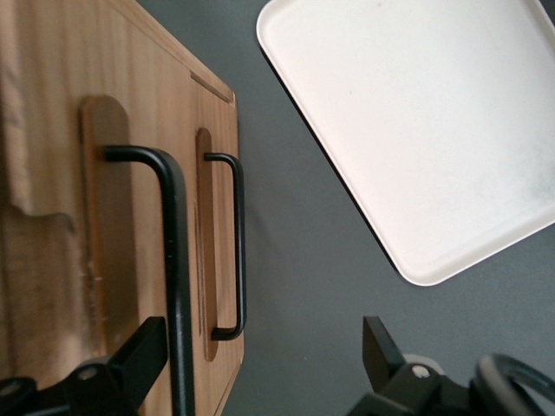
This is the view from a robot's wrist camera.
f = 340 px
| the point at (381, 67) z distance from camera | 0.380 m |
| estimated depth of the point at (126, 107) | 0.162 m |
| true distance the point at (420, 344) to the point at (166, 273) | 0.378 m |
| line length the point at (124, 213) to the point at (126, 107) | 0.053 m |
